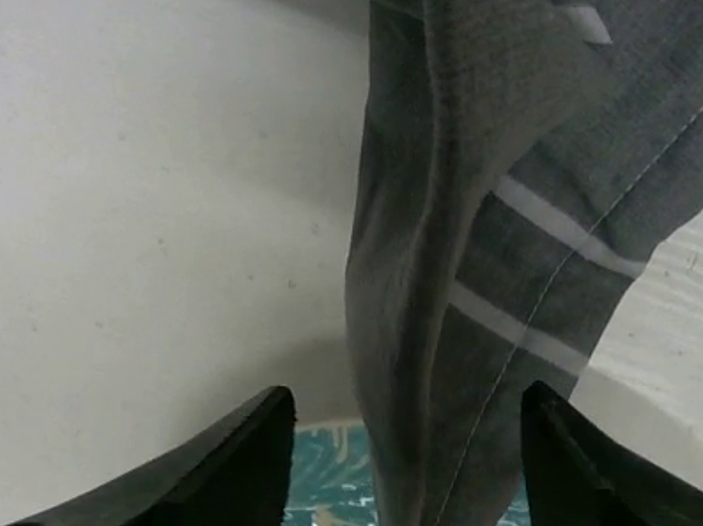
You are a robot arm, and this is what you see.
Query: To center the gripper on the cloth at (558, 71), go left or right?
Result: right
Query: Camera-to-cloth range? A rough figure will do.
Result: 133 millimeters
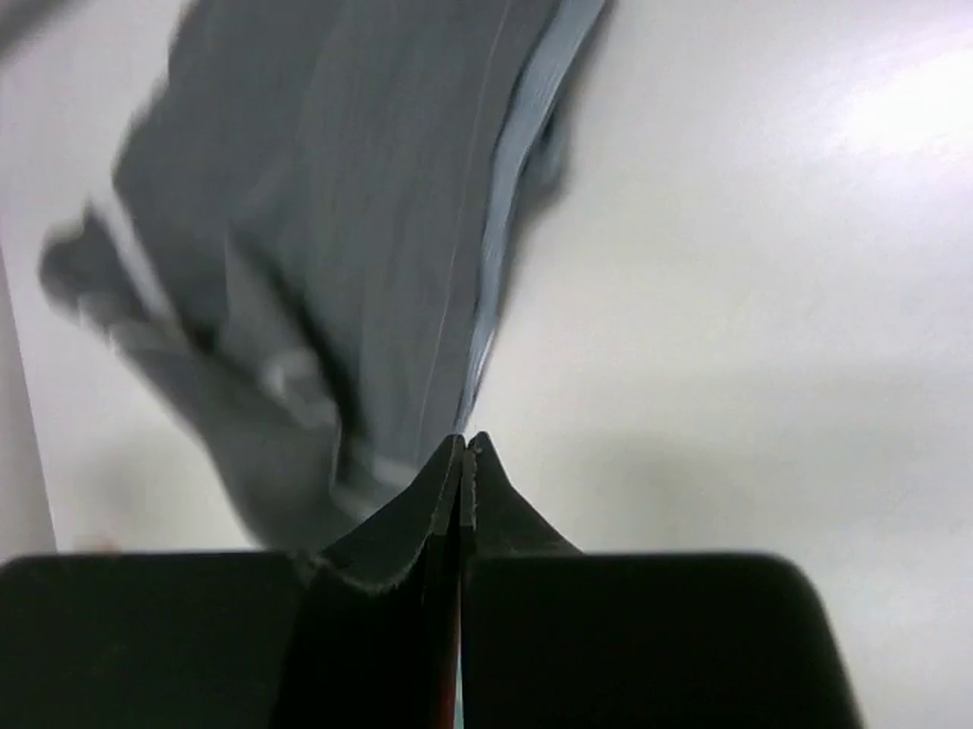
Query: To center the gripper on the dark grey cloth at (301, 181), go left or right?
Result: left
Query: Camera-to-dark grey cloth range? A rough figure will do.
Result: 334 millimeters
